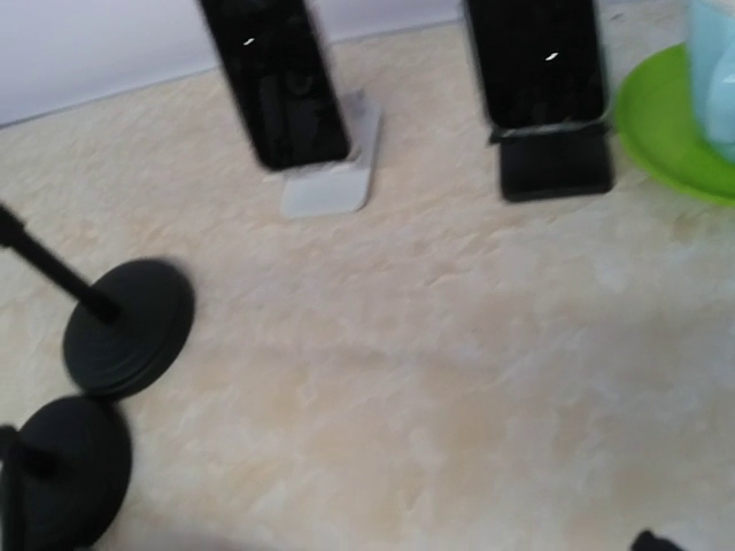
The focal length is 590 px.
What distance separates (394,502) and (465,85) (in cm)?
30.7

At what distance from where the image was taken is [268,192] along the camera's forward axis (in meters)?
0.44

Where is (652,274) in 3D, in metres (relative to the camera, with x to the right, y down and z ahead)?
(0.156, -0.001, 0.296)

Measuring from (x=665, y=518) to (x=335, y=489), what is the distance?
160 mm

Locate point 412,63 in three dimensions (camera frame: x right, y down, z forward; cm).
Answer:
(4.2, -17.7, 47.2)

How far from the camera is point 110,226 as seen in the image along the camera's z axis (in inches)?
19.48

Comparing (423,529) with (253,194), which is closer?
(423,529)

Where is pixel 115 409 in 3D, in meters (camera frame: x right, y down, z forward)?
(-0.166, 0.089, 0.371)

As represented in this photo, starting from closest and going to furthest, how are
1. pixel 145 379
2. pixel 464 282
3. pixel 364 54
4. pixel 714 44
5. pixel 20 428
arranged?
pixel 714 44 → pixel 464 282 → pixel 145 379 → pixel 20 428 → pixel 364 54

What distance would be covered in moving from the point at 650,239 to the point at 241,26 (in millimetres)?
272

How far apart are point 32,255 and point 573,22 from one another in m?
0.34

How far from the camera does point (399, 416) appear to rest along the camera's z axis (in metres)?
0.30

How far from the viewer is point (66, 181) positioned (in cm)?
57.3

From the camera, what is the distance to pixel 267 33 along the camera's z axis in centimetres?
33.8

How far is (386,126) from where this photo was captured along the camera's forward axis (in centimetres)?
43.7

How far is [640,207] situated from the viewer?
32.2 cm

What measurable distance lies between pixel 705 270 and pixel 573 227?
0.08 meters

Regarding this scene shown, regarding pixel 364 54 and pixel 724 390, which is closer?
pixel 724 390

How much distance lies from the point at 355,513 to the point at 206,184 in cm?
30.4

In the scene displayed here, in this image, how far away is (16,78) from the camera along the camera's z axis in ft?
2.28

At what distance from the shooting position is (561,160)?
35.2cm

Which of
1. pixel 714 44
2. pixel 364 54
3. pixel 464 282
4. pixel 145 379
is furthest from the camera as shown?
pixel 364 54
